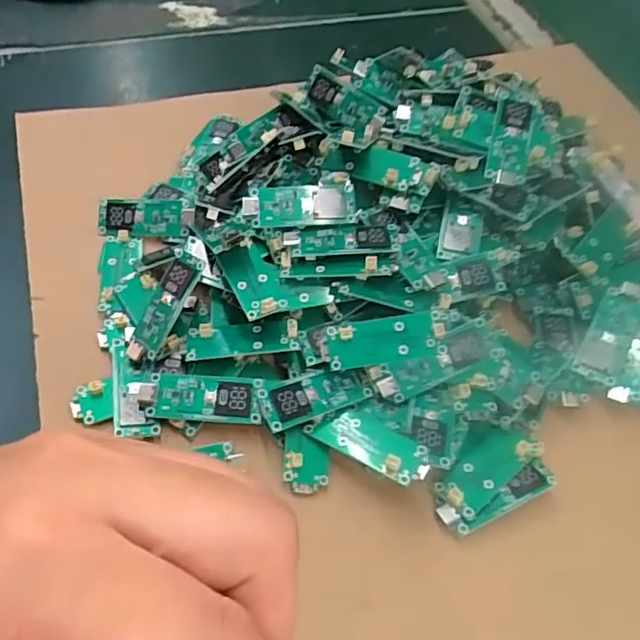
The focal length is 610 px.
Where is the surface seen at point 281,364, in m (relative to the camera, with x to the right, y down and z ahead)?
(-0.018, 0.020, 0.274)

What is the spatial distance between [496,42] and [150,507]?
457 millimetres

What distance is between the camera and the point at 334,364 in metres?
0.257

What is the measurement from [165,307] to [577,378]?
18.9cm

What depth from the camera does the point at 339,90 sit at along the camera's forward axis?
31.9cm

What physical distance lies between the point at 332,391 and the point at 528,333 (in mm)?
113

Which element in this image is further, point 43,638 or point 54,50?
point 54,50

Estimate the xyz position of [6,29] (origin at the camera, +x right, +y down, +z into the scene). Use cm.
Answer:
(-21.1, -19.6, 38.8)

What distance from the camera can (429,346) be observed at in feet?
0.841

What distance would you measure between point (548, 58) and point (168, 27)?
0.274 metres

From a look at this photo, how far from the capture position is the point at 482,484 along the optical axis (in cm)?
25.6

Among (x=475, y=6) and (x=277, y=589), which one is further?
(x=475, y=6)

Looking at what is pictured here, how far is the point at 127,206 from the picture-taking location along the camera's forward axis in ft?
0.993

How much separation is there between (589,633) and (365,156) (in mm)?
218

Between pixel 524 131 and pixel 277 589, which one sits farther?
pixel 524 131

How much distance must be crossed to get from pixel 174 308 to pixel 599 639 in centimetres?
21.0

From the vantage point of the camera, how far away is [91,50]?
392 millimetres

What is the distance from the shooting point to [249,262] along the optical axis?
27.1cm

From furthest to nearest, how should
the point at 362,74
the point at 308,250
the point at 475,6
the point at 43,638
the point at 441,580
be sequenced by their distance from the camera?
the point at 475,6
the point at 362,74
the point at 308,250
the point at 441,580
the point at 43,638

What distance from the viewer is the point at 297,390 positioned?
25.4 centimetres

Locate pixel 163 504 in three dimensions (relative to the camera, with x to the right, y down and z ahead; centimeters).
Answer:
(-3.1, 3.6, 12.0)

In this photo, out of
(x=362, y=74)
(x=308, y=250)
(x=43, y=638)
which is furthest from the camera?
(x=362, y=74)

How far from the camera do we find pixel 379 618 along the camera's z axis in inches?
9.04
